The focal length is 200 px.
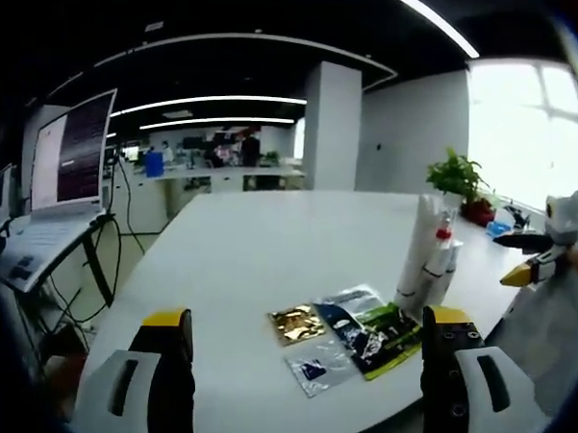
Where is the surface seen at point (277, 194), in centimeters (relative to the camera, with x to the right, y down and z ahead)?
(-6.2, -11.9, 109.4)

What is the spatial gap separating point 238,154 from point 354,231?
13.390 ft

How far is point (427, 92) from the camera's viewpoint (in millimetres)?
1973

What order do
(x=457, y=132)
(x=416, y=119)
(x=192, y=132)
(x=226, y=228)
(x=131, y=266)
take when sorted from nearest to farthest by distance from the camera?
(x=226, y=228) < (x=131, y=266) < (x=457, y=132) < (x=416, y=119) < (x=192, y=132)

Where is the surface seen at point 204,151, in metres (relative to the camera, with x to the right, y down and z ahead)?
(-1.930, -1.487, 4.186)

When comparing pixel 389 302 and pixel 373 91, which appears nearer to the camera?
pixel 389 302

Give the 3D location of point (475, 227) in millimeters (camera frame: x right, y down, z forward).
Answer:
(905, 41, 682)

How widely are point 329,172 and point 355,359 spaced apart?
2.894 metres

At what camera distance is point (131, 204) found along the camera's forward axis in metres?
2.020

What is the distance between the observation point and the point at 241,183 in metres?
2.360

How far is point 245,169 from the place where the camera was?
2.903 m

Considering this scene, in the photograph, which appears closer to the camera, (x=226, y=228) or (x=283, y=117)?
(x=226, y=228)

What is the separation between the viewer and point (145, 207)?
2099 mm

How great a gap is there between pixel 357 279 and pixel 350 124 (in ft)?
9.504

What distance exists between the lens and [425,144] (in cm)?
221.0

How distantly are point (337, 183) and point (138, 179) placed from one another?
9.410 feet

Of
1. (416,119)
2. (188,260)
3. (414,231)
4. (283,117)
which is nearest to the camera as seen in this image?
(414,231)

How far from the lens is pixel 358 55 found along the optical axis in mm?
2004

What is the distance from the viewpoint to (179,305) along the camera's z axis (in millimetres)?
257

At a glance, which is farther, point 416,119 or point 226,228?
point 416,119

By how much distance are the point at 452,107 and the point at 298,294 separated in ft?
9.477

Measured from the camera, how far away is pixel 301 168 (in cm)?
322.7

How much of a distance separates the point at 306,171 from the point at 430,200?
2.961 metres
